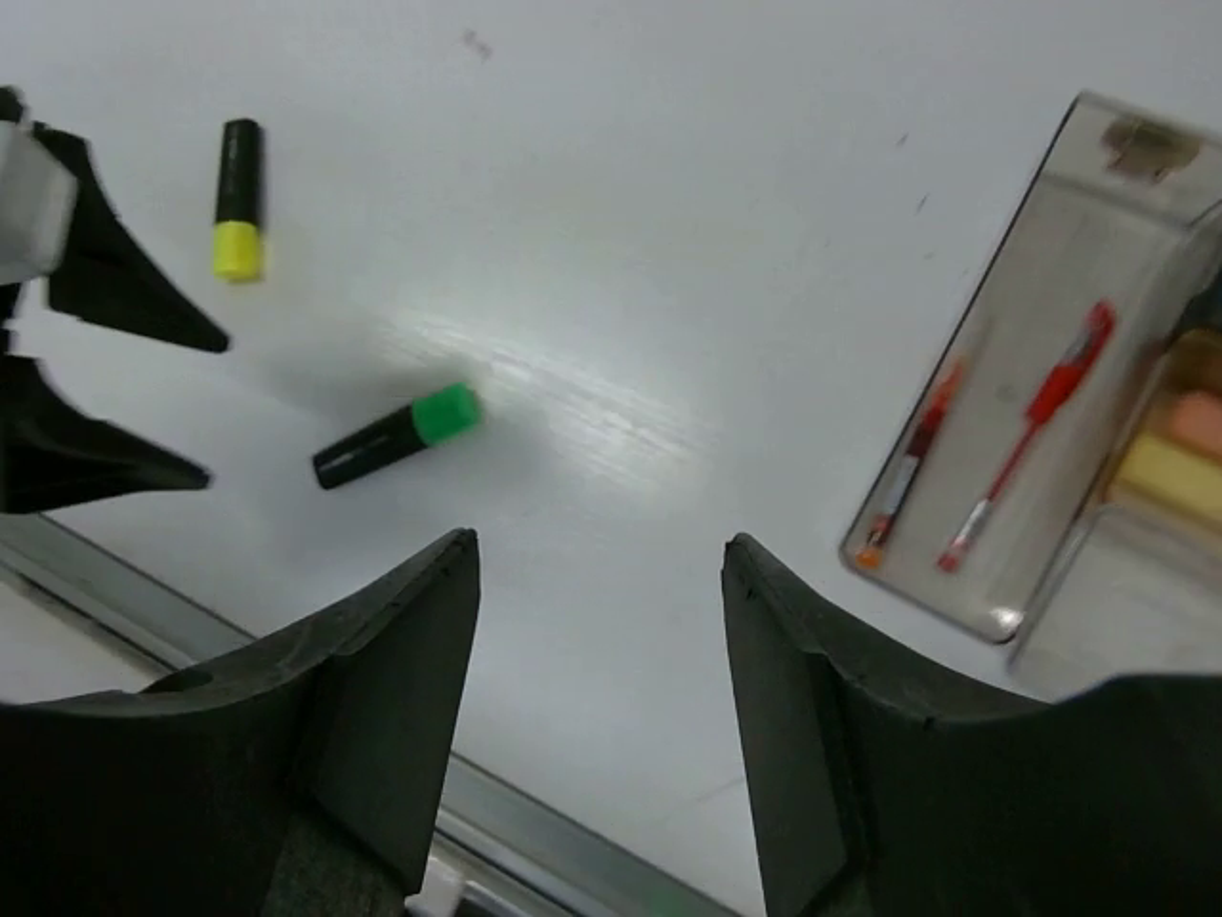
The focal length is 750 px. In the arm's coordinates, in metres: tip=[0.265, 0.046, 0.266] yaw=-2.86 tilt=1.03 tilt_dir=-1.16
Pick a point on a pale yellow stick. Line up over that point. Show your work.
Pale yellow stick: pixel (1165, 480)
Spot straight below the gripper: (721, 558)
Gap right in the image ≈ 0.202 m
Gap up in the image ≈ 0.034 m
Image right, in the arm's axes = (cos(yaw), sin(yaw)) = (cos(-2.86), sin(-2.86)) = (-0.961, -0.278)
Image up, in the arm's axes = (-sin(yaw), cos(yaw)) = (0.278, -0.961)
Move = gap right · image right + gap up · image up = 0.202 · (-0.961, -0.278) + 0.034 · (0.278, -0.961) = (-0.185, -0.089) m
New position = tip + move = (0.265, 0.046) + (-0.185, -0.089) = (0.080, -0.043) m
Length of the move = √((-0.185)² + (-0.089)²) = 0.205 m
Lined up before the move (within 0.02 m)? 0.205 ≥ 0.02, so no
